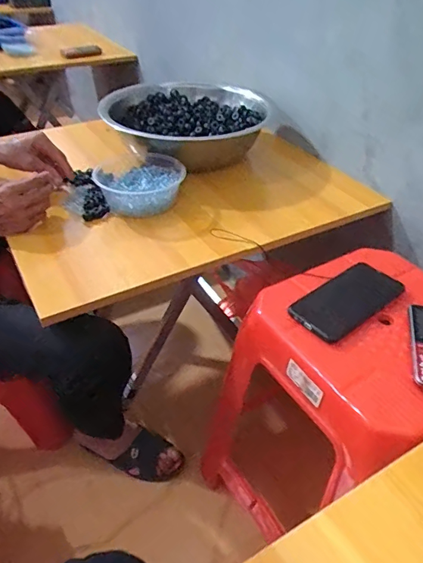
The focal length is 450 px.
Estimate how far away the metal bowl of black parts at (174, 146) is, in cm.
86.9
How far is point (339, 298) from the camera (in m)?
0.595
